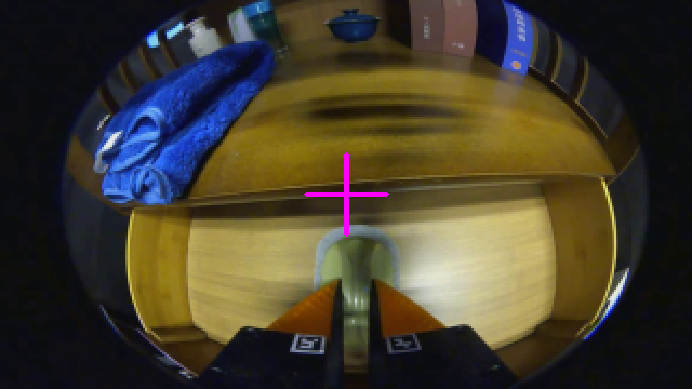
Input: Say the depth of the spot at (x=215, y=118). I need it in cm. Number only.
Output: 10.1
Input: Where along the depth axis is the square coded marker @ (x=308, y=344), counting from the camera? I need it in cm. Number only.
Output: 5.6
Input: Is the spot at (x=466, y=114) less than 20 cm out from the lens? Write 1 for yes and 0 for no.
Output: 1
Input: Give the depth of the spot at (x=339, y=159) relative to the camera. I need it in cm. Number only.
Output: 8.7
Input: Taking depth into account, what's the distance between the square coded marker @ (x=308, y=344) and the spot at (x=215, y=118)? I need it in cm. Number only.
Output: 14.7
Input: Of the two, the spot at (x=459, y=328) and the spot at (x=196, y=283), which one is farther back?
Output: spot at (x=196, y=283)
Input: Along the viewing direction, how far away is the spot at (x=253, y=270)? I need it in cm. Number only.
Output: 18.9
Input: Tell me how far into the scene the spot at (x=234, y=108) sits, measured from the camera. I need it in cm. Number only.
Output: 11.4
